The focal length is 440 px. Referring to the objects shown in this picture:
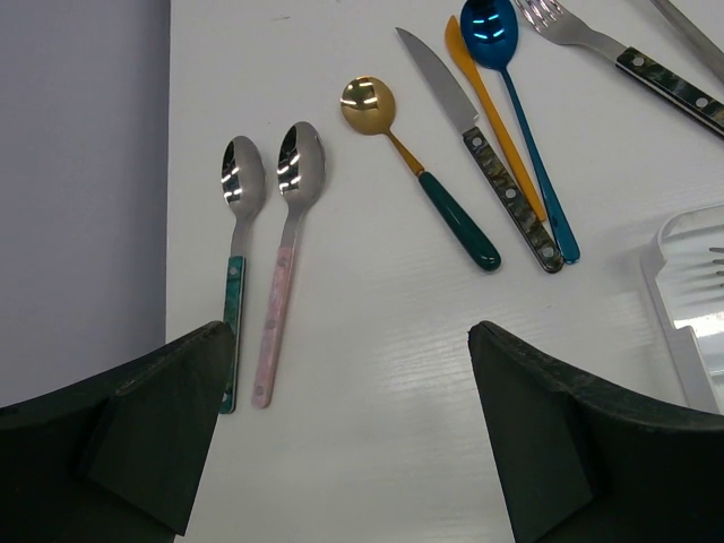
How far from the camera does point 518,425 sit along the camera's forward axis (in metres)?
0.10

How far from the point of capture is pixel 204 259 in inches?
14.20

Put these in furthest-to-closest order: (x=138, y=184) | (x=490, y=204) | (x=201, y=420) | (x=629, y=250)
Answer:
(x=138, y=184) → (x=490, y=204) → (x=629, y=250) → (x=201, y=420)

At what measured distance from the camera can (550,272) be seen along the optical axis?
271mm

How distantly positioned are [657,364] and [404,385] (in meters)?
0.14

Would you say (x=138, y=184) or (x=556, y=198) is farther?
(x=138, y=184)

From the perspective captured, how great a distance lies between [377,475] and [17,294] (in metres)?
0.26

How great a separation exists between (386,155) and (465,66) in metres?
0.09

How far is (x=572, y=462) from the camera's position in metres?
0.08

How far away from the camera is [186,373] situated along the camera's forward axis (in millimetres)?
114

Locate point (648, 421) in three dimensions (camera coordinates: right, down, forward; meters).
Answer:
(0.040, 0.020, 0.062)

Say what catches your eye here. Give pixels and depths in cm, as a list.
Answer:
- blue spoon [494,27]: 31.2 cm
- patterned-handle knife [453,102]: 32.6 cm

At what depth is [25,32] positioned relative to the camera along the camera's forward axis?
0.33 metres

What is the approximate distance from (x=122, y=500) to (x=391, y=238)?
248 millimetres

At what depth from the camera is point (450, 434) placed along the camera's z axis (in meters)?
0.27

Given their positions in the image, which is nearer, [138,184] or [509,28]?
[509,28]

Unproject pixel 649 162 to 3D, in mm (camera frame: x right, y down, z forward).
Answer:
(176, -71, 271)

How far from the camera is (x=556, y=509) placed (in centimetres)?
8.3
